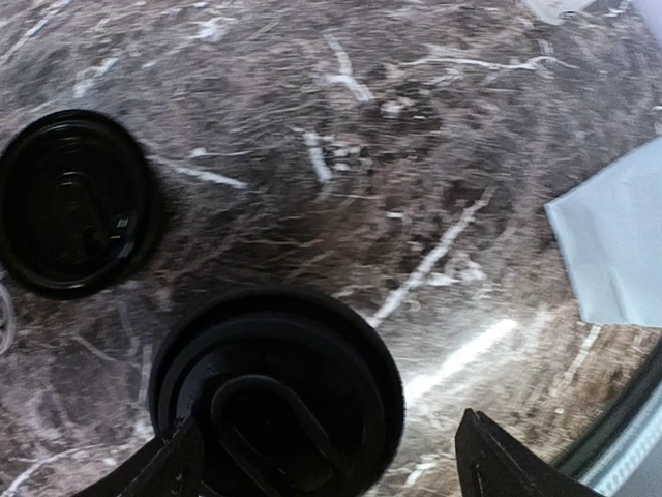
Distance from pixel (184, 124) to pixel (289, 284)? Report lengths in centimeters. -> 13.4 cm
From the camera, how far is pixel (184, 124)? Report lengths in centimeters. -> 22.8 cm
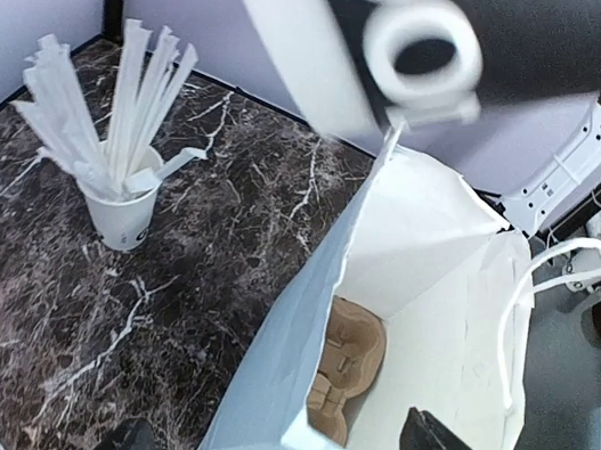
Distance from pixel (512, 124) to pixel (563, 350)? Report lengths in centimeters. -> 41.4 cm
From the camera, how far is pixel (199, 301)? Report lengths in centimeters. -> 42.0 cm
